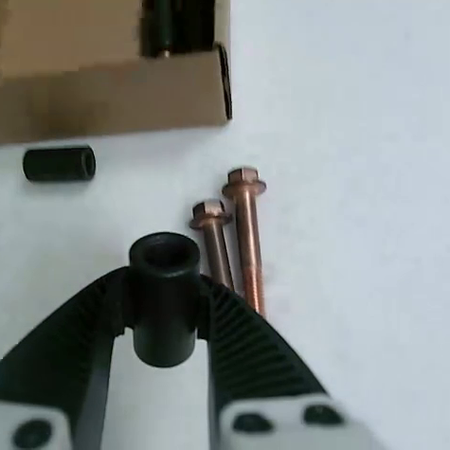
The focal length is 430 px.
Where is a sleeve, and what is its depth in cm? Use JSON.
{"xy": [164, 317], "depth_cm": 12.2}
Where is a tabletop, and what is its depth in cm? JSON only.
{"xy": [358, 137], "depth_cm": 21.2}
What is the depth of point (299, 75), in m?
0.233
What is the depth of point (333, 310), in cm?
18.3
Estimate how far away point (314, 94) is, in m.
0.227
